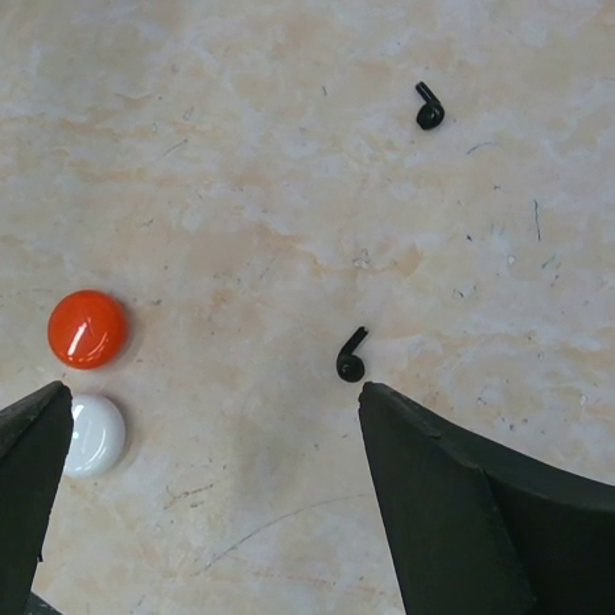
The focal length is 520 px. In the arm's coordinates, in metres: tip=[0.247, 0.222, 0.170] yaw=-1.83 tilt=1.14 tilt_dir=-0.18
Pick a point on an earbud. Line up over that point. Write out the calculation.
Earbud: pixel (351, 366)
Where the gripper would land: (270, 424)
Gap right in the picture ≈ 0.047 m
Gap up in the picture ≈ 0.030 m
Picture right, in the arm's axes = (cos(yaw), sin(yaw)) = (cos(-1.83), sin(-1.83)) = (-0.256, -0.967)
Picture up, in the arm's axes = (-sin(yaw), cos(yaw)) = (0.967, -0.256)
Move = gap right × picture right + gap up × picture up = 0.047 × (-0.256, -0.967) + 0.030 × (0.967, -0.256) = (0.017, -0.053) m
New position = tip + move = (0.247, 0.222) + (0.017, -0.053) = (0.264, 0.169) m
Length of the move = √(0.017² + (-0.053)²) = 0.056 m
Lined up already (within 0.02 m)? 0.056 ≥ 0.02, so no
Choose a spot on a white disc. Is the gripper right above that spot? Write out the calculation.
White disc: pixel (98, 436)
Where the gripper would land: (270, 424)
Gap right in the picture ≈ -0.096 m
Gap up in the picture ≈ -0.008 m
Picture right, in the arm's axes = (cos(yaw), sin(yaw)) = (cos(-1.83), sin(-1.83)) = (-0.256, -0.967)
Picture up, in the arm's axes = (-sin(yaw), cos(yaw)) = (0.967, -0.256)
Move = gap right × picture right + gap up × picture up = -0.096 × (-0.256, -0.967) + (-0.008) × (0.967, -0.256) = (0.017, 0.095) m
New position = tip + move = (0.247, 0.222) + (0.017, 0.095) = (0.264, 0.317) m
Length of the move = √(0.017² + 0.095²) = 0.097 m
Lined up (within 0.02 m)? 0.097 ≥ 0.02, so no
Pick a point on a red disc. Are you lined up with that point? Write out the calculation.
Red disc: pixel (87, 326)
Where the gripper would land: (270, 424)
Gap right in the picture ≈ -0.105 m
Gap up in the picture ≈ 0.056 m
Picture right, in the arm's axes = (cos(yaw), sin(yaw)) = (cos(-1.83), sin(-1.83)) = (-0.256, -0.967)
Picture up, in the arm's axes = (-sin(yaw), cos(yaw)) = (0.967, -0.256)
Move = gap right × picture right + gap up × picture up = -0.105 × (-0.256, -0.967) + 0.056 × (0.967, -0.256) = (0.081, 0.087) m
New position = tip + move = (0.247, 0.222) + (0.081, 0.087) = (0.328, 0.309) m
Length of the move = √(0.081² + 0.087²) = 0.119 m
Lined up (within 0.02 m)? 0.119 ≥ 0.02, so no
